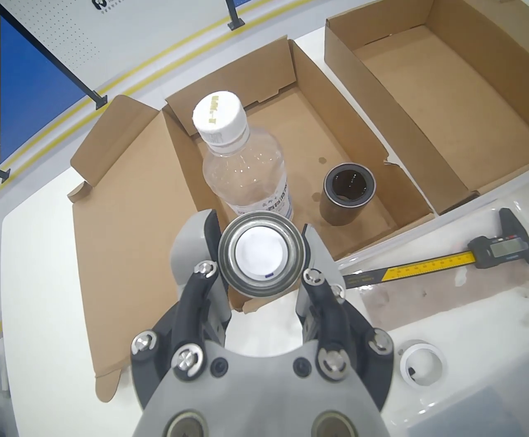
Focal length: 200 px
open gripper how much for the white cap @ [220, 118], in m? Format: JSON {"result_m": 0.028}
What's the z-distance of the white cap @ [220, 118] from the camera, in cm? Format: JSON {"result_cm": 10.7}
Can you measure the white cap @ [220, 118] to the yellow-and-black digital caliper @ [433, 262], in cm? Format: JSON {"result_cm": 26.6}
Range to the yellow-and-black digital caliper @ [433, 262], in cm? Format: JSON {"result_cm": 21.7}
